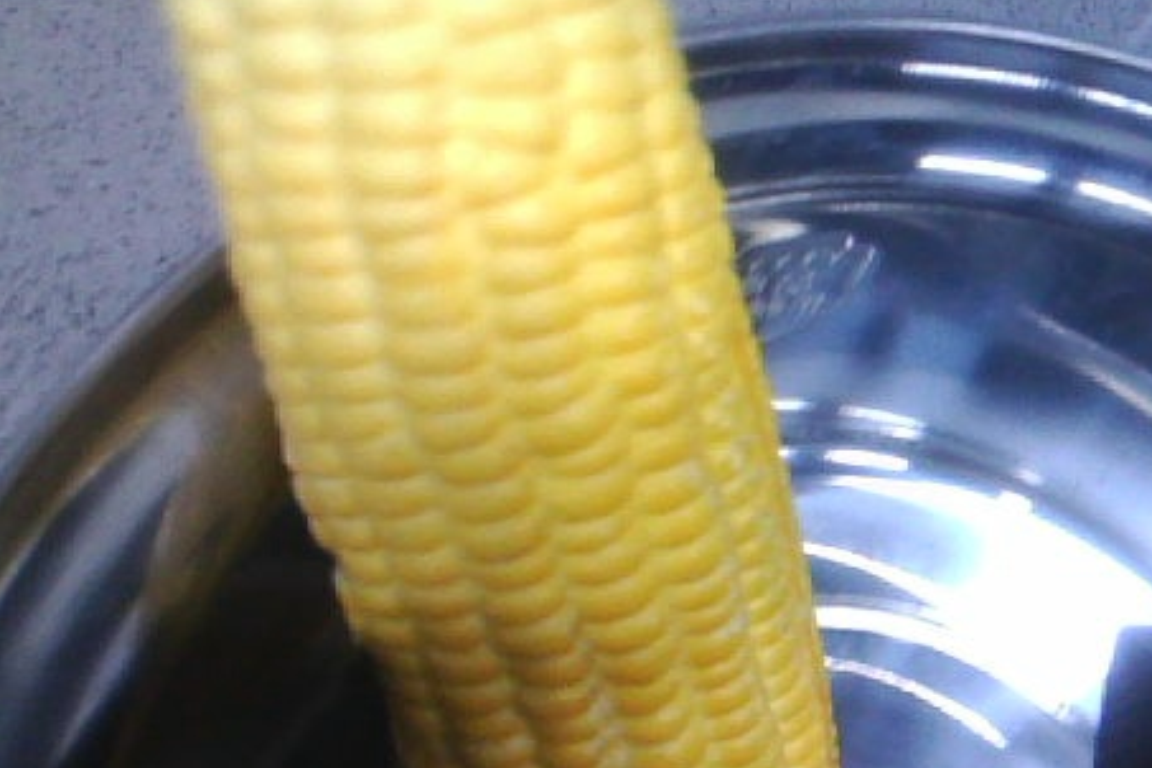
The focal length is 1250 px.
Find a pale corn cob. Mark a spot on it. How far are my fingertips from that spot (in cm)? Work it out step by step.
Where the fingertips would meet: at (743, 714), depth ≈ 12.0 cm
Pale corn cob: at (456, 151), depth ≈ 8.8 cm
Forward = object depth − fingertip depth = 8.8 − 12.0 = -3.2 cm
Right of the fingertips ≈ -2.0 cm
Down from the fingertips ≈ -4.8 cm
Distance = √(forward² + right² + down²) = √((-3.2)² + (-2.0)² + (-4.8)²) = 6.1 cm
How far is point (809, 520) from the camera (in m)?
0.215
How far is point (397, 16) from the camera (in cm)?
8.5
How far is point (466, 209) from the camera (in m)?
0.090
